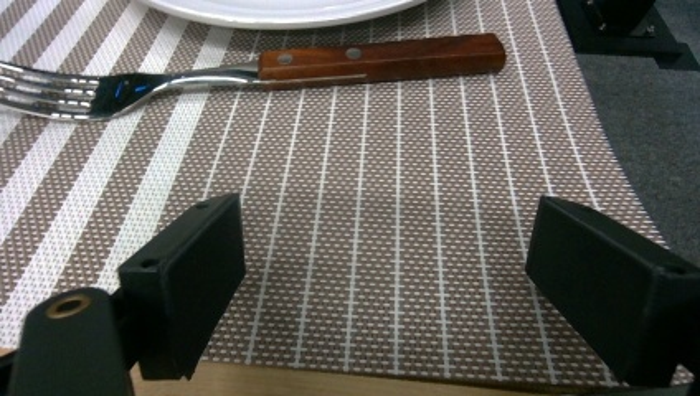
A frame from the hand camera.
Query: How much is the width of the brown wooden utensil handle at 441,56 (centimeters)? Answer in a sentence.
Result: A grasp on the brown wooden utensil handle at 441,56 requires a jaw opening of about 1.4 cm.
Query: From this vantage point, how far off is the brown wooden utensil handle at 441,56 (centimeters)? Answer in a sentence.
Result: The brown wooden utensil handle at 441,56 has a depth from the camera of 13.8 cm.
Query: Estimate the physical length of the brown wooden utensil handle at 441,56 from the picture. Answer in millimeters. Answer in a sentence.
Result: Based on the photo, the length of the brown wooden utensil handle at 441,56 is estimated at 96 mm.
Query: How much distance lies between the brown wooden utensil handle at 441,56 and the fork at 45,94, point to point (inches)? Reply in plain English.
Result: Straight-line distance, the brown wooden utensil handle at 441,56 to the fork at 45,94: 6.1 in.
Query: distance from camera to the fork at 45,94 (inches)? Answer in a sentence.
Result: The distance from the camera to the fork at 45,94 is 5.4 in.
